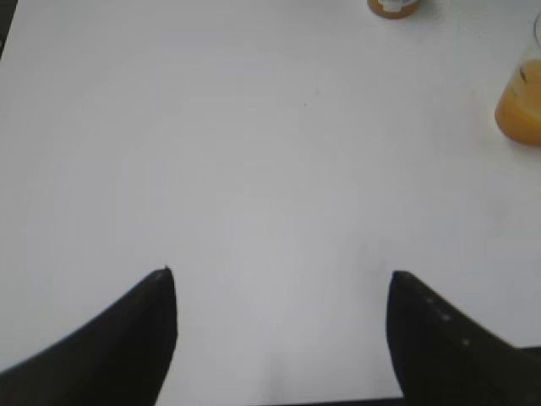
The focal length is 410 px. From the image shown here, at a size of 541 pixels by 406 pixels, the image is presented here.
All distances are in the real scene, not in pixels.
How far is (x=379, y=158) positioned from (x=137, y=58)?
26.4cm

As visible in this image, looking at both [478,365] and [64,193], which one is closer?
[478,365]

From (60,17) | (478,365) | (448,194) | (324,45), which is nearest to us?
(478,365)

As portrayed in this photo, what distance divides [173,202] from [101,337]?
27.2cm

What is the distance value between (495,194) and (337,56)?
0.19m

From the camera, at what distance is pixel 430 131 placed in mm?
358

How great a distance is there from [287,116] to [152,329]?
0.981ft

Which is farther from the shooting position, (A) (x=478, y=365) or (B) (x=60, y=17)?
(B) (x=60, y=17)

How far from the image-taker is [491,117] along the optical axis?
0.36m

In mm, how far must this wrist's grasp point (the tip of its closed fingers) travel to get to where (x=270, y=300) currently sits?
192

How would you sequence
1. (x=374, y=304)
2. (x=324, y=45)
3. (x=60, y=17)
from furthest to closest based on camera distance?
1. (x=60, y=17)
2. (x=324, y=45)
3. (x=374, y=304)

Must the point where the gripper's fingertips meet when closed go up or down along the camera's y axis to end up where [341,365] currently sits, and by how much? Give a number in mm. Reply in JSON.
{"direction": "down", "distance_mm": 87}

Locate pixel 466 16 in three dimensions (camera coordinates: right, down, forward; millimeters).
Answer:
(193, -170, 414)

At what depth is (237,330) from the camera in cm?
29.8

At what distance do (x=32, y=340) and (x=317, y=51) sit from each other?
0.35 m

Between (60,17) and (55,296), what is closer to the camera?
(55,296)

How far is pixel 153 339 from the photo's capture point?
0.10 m

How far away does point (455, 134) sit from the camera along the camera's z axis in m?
0.35

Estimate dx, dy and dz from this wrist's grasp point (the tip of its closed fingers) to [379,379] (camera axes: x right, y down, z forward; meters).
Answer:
(0.070, 0.093, 0.155)

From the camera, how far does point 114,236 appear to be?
0.34m

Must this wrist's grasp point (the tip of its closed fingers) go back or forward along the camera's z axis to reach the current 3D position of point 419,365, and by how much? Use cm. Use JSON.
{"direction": "back", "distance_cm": 2.5}

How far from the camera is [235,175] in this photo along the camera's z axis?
35.6 cm

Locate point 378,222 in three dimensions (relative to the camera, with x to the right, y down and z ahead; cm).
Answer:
(8.4, 2.6, 32.5)

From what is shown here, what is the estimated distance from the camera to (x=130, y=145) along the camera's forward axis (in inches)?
14.97

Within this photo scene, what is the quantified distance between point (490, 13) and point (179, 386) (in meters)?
0.43

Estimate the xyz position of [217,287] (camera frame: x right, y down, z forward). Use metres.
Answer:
(-0.040, 0.074, 0.314)

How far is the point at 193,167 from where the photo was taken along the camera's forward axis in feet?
1.19
